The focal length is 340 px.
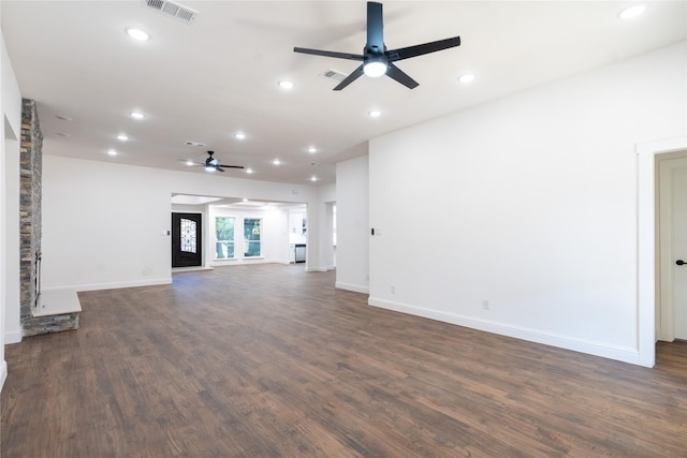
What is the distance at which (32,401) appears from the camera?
255cm

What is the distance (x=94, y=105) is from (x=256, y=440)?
450cm

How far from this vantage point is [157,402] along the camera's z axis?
2551 millimetres

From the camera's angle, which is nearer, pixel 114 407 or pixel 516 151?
pixel 114 407

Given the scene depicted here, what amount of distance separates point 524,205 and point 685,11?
202 cm

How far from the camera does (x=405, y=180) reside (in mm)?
5328

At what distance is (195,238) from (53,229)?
17.6ft

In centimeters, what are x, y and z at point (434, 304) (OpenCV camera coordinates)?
(132, 109, 491)

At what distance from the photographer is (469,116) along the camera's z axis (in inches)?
176

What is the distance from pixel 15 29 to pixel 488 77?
14.0 ft

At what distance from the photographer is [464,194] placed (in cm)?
456

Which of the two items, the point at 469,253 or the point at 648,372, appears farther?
the point at 469,253

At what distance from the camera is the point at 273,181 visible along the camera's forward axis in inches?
410

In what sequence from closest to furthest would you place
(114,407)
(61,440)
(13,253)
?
(61,440) < (114,407) < (13,253)

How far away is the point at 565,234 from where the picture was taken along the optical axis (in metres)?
3.64

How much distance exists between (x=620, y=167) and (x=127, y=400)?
15.7ft

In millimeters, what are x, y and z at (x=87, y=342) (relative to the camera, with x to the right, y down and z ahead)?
(-2999, 1333, 3969)

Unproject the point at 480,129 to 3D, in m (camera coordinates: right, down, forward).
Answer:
(1.76, -1.28, 4.36)

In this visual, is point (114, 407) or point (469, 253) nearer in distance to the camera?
point (114, 407)

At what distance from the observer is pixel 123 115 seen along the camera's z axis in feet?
15.4

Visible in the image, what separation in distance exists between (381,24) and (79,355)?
426 cm

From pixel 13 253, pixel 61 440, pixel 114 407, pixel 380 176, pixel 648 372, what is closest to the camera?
pixel 61 440

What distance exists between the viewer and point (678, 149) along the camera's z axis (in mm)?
3000
